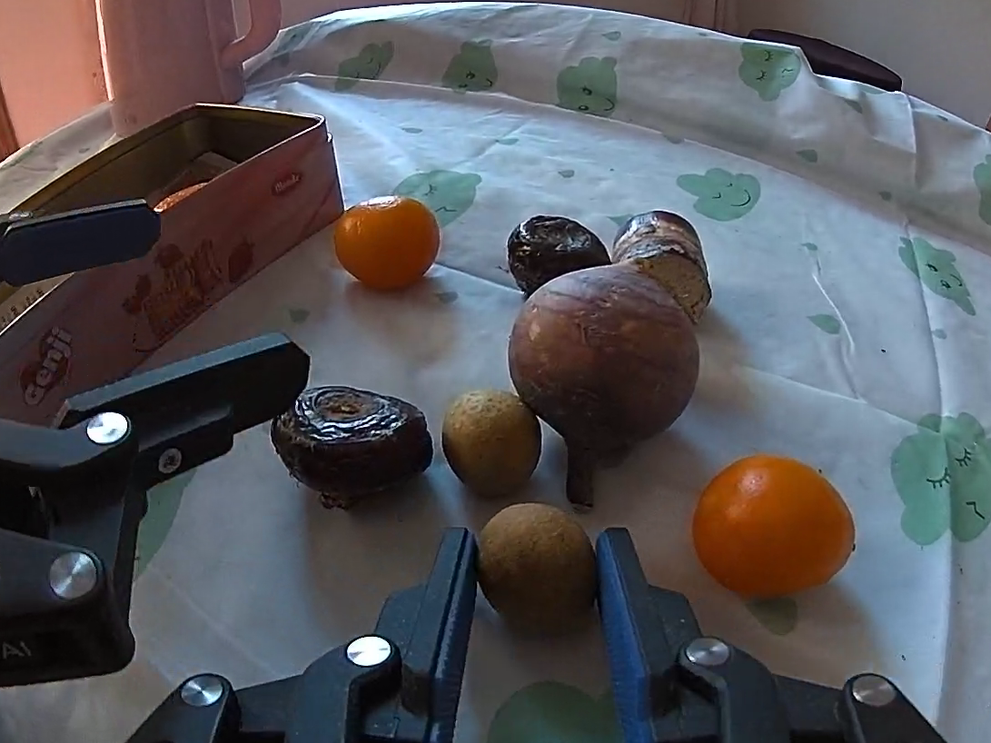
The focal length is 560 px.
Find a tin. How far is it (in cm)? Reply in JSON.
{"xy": [180, 284], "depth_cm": 18.4}
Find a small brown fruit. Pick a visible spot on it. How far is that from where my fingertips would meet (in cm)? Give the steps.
Where the fingertips would meet: pixel (535, 554), depth ≈ 12.9 cm
Small brown fruit: pixel (536, 570), depth ≈ 10.9 cm
Ahead = object depth − fingertip depth = 10.9 − 12.9 = -2.0 cm
Right of the fingertips ≈ 0.0 cm
Down from the fingertips ≈ -0.2 cm
Straight-line distance = √(ahead² + right² + down²) = √((-2.0)² + 0.0² + (-0.2)²) = 2.0 cm
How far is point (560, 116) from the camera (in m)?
0.326
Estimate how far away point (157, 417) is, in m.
0.080
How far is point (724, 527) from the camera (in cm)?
11.8
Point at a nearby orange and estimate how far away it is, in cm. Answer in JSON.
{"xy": [772, 525], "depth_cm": 11.1}
